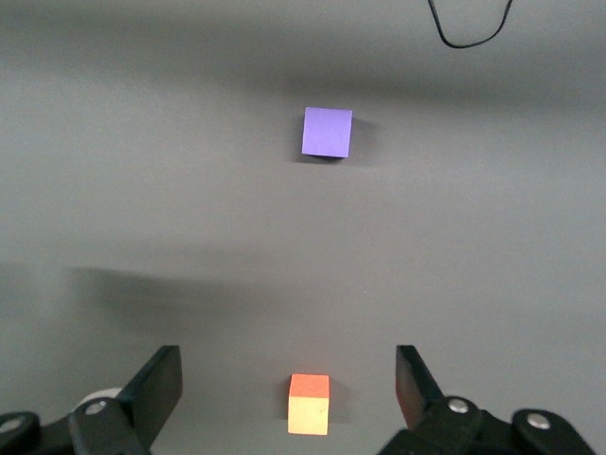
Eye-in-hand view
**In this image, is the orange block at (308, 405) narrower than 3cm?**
no

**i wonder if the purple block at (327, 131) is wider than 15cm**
no

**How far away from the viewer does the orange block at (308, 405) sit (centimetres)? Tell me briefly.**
Looks like 54.2cm.

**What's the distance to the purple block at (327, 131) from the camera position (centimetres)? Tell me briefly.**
Approximately 47.6cm.

